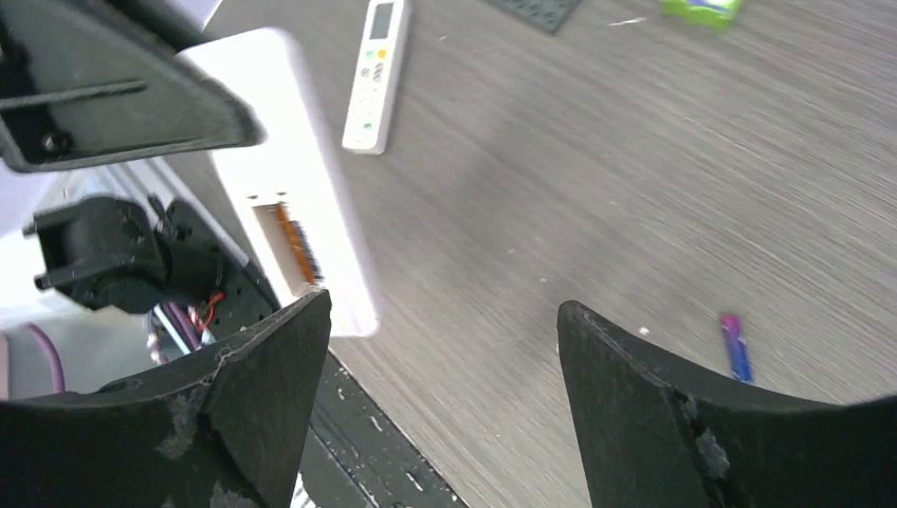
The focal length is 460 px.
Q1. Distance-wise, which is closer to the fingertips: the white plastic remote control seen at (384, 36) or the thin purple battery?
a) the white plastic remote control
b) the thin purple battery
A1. b) the thin purple battery

